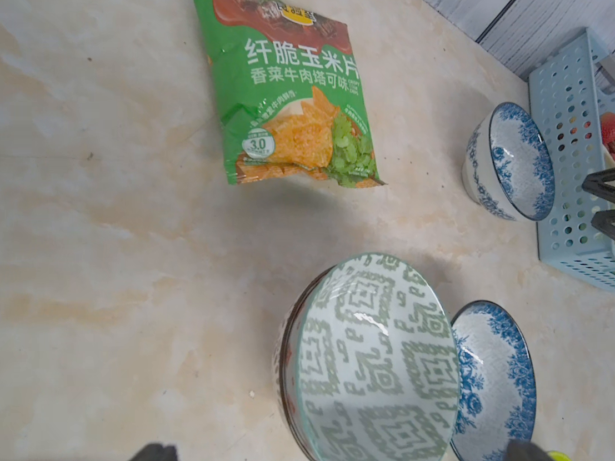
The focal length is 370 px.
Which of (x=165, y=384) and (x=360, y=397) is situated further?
(x=360, y=397)

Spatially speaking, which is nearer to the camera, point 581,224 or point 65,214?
point 65,214

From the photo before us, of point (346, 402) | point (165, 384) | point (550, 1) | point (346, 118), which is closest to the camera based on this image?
point (165, 384)

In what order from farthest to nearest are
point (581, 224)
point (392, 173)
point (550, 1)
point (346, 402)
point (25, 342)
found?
point (550, 1) > point (581, 224) > point (392, 173) > point (346, 402) > point (25, 342)

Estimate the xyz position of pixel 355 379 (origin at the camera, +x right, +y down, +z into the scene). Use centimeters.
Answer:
(3.1, 9.0, 23.7)

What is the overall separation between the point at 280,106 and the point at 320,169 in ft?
0.165

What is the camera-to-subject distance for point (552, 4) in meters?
0.448

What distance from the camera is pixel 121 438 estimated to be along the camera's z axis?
0.192m

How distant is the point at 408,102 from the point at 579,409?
1.309 ft

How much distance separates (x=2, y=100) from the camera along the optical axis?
0.640 ft

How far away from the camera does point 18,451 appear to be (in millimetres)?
171

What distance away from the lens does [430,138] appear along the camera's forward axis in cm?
37.8

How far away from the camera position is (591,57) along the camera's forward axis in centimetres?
45.2

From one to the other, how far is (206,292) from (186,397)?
5.5 centimetres

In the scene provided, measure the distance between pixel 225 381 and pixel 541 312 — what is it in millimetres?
388

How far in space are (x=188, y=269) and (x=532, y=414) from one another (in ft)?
0.900

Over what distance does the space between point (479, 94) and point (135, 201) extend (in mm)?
407

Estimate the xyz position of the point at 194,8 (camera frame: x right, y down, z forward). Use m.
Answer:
(-0.077, -0.143, 0.263)

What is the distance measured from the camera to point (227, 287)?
236 mm

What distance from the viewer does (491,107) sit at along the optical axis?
0.457m

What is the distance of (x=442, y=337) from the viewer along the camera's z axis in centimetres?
23.0

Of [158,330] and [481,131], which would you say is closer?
[158,330]

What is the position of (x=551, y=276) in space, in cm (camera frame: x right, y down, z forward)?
(31.2, 5.5, 45.9)
